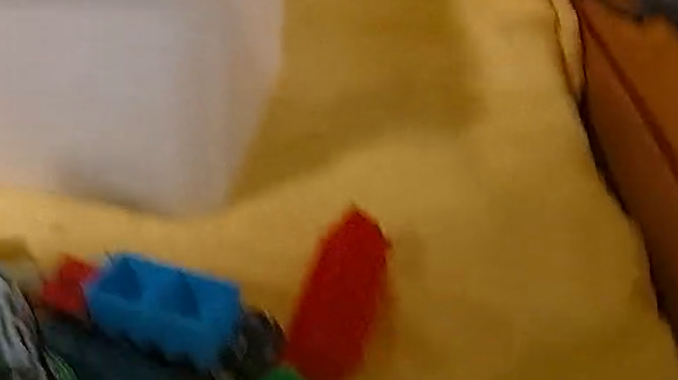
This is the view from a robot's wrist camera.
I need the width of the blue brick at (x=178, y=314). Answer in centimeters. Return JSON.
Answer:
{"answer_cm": 2.9}
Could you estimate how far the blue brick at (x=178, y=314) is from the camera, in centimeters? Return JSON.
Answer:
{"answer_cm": 22.2}
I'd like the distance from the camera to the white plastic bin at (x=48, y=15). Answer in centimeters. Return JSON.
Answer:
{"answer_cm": 22.4}
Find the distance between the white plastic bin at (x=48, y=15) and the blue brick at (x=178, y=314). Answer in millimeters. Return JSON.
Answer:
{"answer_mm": 120}
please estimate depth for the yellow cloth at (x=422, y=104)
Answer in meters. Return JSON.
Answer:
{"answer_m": 0.369}
